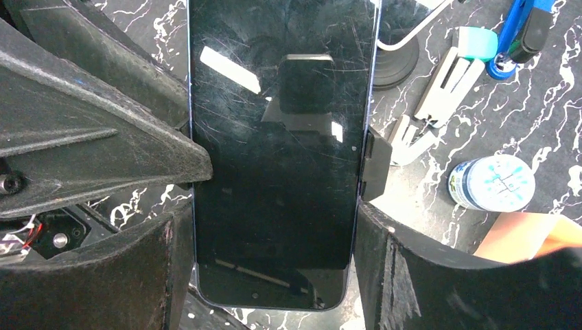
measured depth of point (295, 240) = 13 cm
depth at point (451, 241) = 39 cm
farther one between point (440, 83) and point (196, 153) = Point (440, 83)
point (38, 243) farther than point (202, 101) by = 30 cm
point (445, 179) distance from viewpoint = 40 cm
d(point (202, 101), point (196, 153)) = 2 cm
